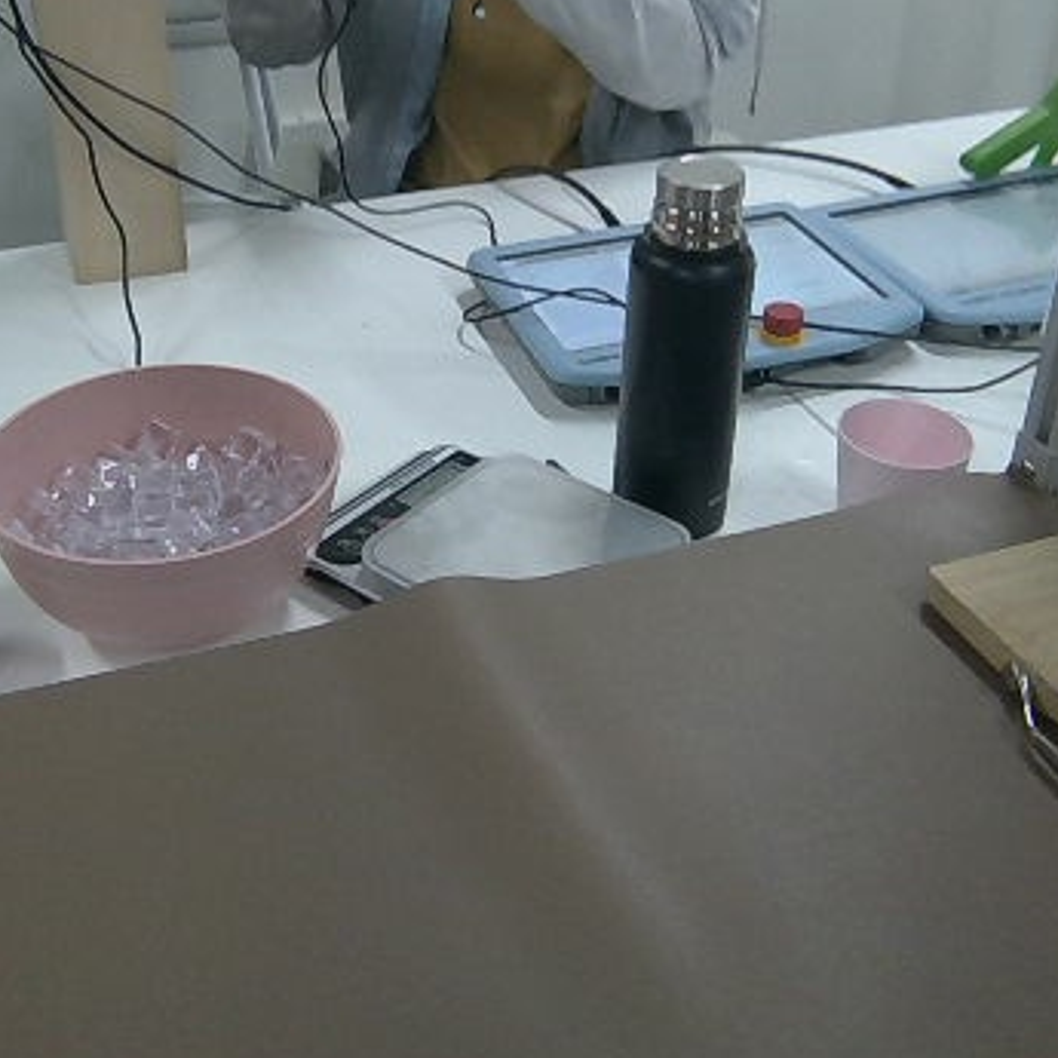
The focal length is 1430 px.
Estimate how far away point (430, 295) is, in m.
1.151
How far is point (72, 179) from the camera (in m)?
1.129
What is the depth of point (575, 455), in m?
0.944
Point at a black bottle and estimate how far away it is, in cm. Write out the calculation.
Location: (691, 277)
Edges: (623, 339), (742, 349)
Size in pixels = √((742 − 623)² + (349 − 339)²) = 119 px
Actual size ≈ 6.7 cm
Distance = focal length × actual size / size in pixels = 1430 × 6.7 / 119 = 80.5 cm
